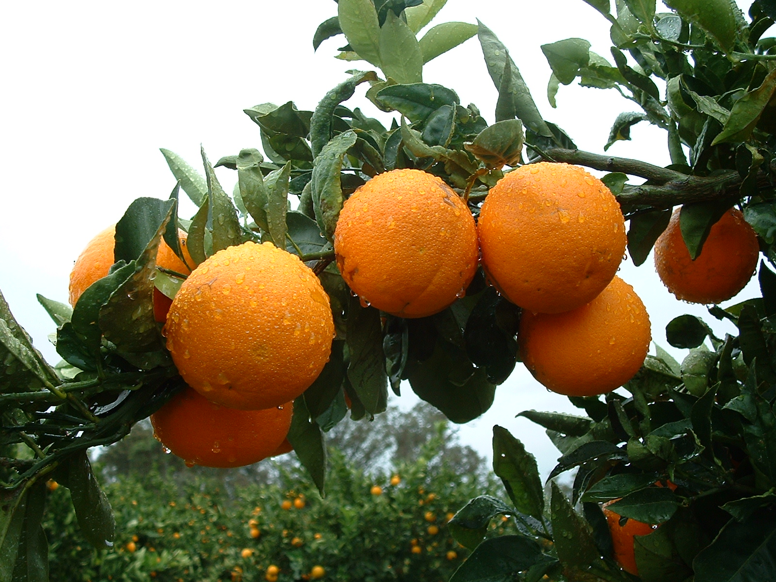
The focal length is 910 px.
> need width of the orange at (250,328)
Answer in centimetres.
7.5 cm
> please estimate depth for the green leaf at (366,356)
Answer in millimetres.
487 mm
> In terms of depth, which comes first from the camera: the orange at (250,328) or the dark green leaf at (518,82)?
the orange
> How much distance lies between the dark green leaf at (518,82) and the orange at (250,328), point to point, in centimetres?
22.0 cm
